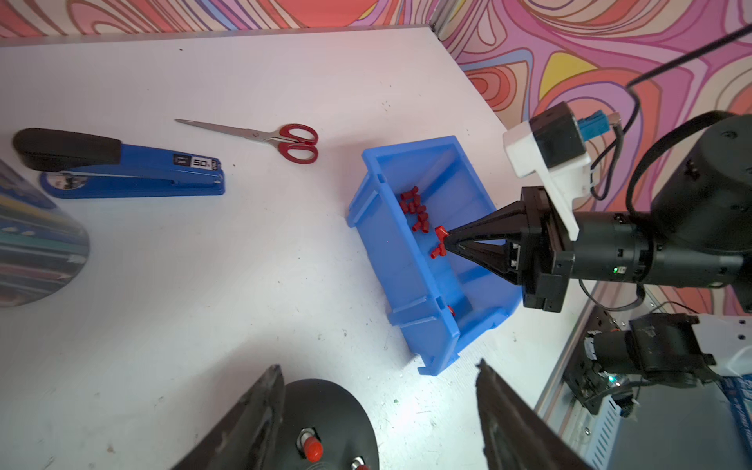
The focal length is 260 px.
(1) how much to nudge the hand left or right for the blue stapler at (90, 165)
Measure in centimetres.
Solution: 27 cm left
(2) Does the TCP fall short of the blue stapler after 10 cm along its heading?
Solution: Yes
(3) How much higher or lower than the tool line is the blue stapler, as seen by the wrist camera in centimetres?
Solution: 3 cm up
